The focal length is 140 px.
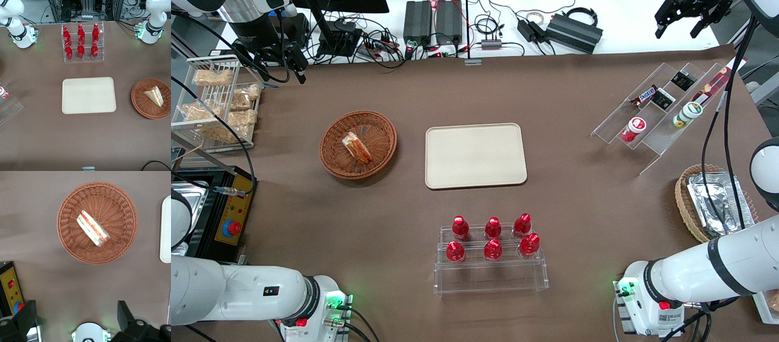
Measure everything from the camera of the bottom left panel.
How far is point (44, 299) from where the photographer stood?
67.3 cm

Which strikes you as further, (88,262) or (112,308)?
(112,308)

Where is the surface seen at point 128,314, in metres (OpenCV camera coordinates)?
(0.037, 0.049, 0.117)

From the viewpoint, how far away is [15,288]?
61.6 centimetres

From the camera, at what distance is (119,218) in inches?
20.81

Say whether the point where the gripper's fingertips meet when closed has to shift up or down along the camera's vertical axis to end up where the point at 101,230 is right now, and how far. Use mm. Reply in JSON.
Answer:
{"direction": "up", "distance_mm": 139}

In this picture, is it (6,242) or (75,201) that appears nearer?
(75,201)

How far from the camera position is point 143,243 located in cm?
56.4

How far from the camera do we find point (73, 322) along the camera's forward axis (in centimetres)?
70.9

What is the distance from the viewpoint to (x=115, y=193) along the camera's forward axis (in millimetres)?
477

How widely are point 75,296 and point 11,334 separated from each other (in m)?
0.59

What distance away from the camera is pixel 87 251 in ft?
1.88

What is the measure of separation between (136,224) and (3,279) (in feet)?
1.78

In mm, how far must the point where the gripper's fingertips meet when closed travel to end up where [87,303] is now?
536

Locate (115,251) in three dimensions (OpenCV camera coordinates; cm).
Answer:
(11.8, -1.9, 54.6)

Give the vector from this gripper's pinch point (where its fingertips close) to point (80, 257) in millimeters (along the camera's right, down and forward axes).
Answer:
(-11, -50, 379)

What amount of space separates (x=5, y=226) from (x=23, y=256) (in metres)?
0.14

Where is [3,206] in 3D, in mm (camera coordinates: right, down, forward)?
(-323, -197, 549)

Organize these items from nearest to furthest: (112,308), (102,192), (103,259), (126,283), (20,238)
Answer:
(102,192) < (103,259) < (20,238) < (126,283) < (112,308)

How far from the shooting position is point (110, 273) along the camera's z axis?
61.3cm

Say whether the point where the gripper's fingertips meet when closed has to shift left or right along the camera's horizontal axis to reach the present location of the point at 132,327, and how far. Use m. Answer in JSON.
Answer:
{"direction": "right", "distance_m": 0.043}

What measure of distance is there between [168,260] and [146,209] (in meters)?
0.24

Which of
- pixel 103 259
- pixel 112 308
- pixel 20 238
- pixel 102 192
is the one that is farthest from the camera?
pixel 112 308

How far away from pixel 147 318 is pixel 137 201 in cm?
55.6

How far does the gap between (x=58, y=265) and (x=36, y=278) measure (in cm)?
12.8

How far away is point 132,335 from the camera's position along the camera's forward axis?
0.279 ft

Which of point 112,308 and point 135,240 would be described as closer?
point 135,240
